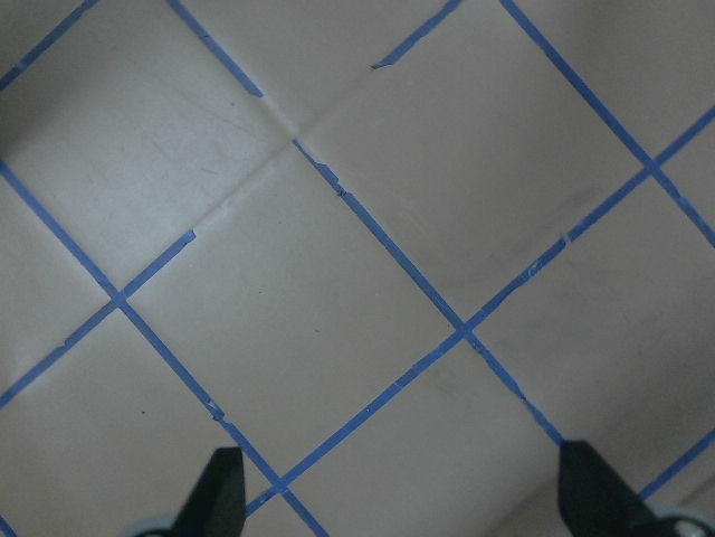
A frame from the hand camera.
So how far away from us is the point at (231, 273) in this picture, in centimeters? 51.3
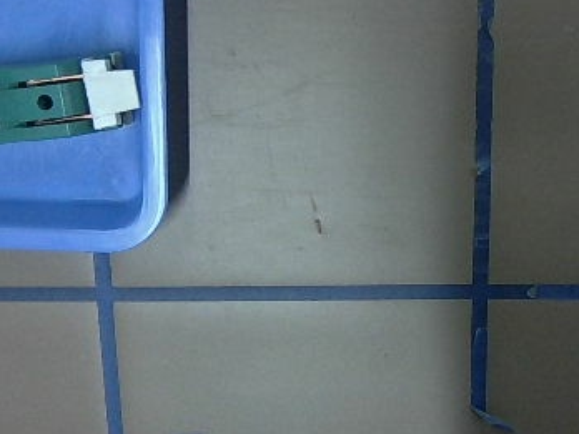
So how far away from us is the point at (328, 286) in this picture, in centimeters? 49.6
